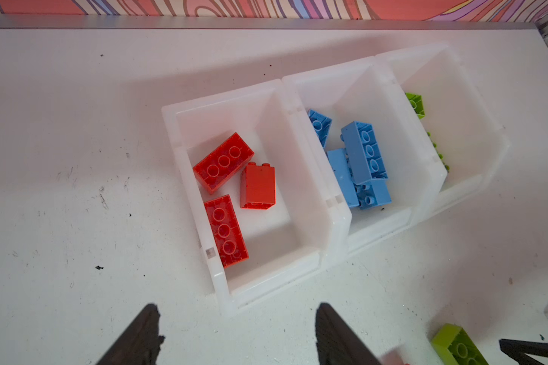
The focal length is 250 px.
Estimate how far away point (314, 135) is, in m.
0.24
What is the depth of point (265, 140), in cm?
29.9
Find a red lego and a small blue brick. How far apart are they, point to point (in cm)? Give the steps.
Red lego: pixel (257, 176), depth ~ 26.9 cm
Small blue brick: pixel (337, 155), depth ~ 29.2 cm
Gap in the image plane ~ 9.7 cm
Depth gap = 29.2 - 26.9 = 2.3 cm
Distance = sqrt(gap in the image plane**2 + depth gap**2) = sqrt(9.7**2 + 2.3**2) = 10.0 cm
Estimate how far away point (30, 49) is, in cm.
30.0
